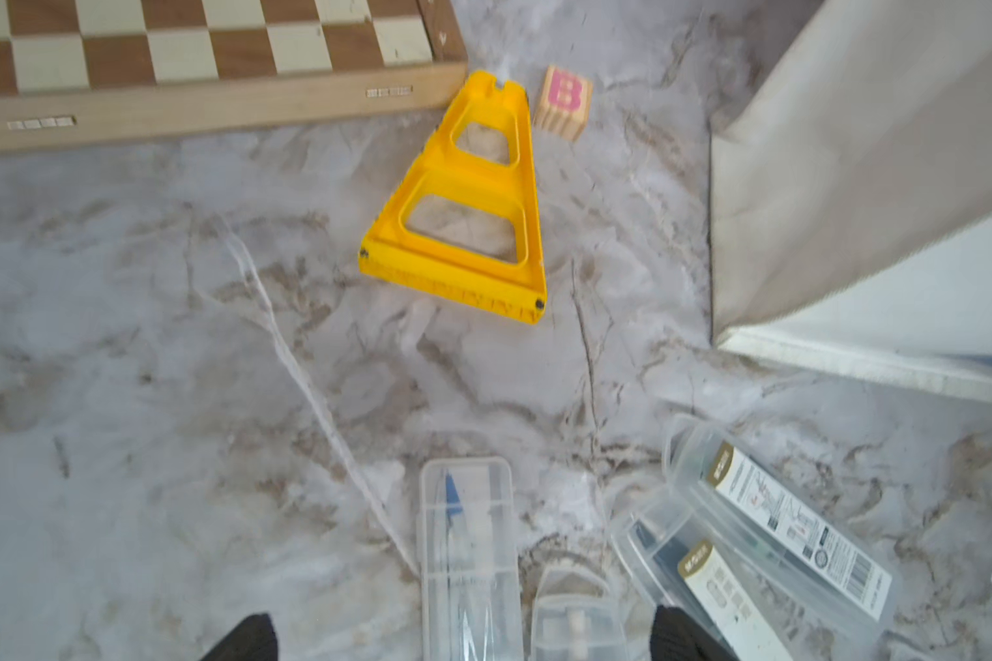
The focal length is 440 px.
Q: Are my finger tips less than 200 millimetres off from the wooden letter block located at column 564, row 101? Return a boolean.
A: False
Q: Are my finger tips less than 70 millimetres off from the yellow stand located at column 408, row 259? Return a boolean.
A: False
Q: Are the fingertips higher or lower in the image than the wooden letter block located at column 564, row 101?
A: Lower
